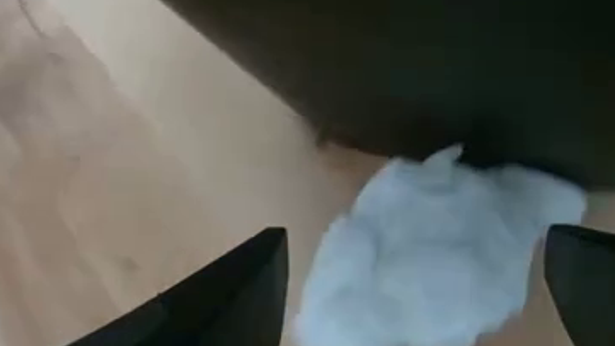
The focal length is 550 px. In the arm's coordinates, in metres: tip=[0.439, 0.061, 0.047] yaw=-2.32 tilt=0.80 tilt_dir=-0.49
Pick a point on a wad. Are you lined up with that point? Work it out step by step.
Wad: at (435, 265)
Going straight down, the gripper lands at: (436, 270)
Gap right in the image ≈ 0.000 m
Gap up in the image ≈ 0.001 m
Image right, in the arm's axes = (cos(yaw), sin(yaw)) = (cos(-2.32), sin(-2.32)) = (-0.681, -0.732)
Image up, in the arm's axes = (-sin(yaw), cos(yaw)) = (0.732, -0.681)
Move = gap right × image right + gap up × image up = 0.000 × (-0.681, -0.732) + 0.001 × (0.732, -0.681) = (0.001, -0.001) m
Goal = tip + move = (0.439, 0.061) + (0.001, -0.001) = (0.440, 0.060) m
Length of the move = √(0.001² + (-0.001)²) = 0.001 m
Lined up (within 0.02 m)? 0.001 < 0.02, so yes
